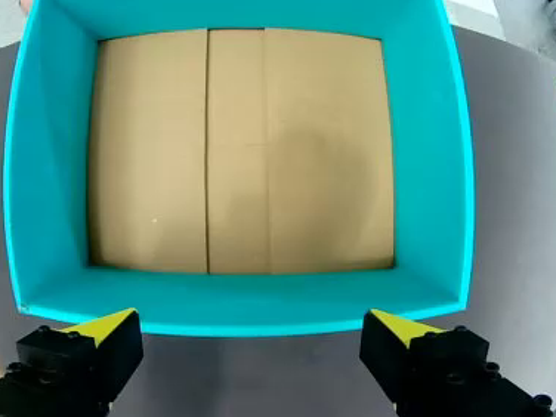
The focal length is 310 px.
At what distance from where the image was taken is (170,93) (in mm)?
317

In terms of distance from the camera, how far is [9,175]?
0.593ft

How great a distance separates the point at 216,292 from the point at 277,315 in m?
0.07

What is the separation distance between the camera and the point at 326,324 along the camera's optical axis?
0.672ft

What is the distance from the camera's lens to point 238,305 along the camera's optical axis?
0.789 ft

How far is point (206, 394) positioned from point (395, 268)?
280 millimetres

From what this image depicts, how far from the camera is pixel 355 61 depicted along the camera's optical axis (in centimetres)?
33.4

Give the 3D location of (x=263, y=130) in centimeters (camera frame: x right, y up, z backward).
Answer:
(-1.5, 8.3, -32.9)

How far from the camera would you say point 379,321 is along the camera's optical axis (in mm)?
97

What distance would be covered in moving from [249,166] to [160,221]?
4.48 inches

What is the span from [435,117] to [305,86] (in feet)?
0.49

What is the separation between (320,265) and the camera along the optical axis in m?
0.34

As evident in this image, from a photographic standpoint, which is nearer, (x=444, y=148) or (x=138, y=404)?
(x=444, y=148)

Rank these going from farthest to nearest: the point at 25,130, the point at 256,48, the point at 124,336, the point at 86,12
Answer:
the point at 256,48, the point at 86,12, the point at 25,130, the point at 124,336

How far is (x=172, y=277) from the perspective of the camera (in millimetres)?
308

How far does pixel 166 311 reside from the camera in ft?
0.72

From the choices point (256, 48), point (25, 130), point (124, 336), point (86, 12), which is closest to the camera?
point (124, 336)

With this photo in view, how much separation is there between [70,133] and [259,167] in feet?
0.69

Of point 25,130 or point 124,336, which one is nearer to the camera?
point 124,336

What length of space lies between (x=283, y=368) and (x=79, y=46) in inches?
17.78

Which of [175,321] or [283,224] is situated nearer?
[175,321]

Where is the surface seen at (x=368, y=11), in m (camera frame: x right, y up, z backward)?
(0.102, 0.210, -0.278)

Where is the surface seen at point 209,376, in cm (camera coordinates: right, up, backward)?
(-8.1, -20.9, -34.2)
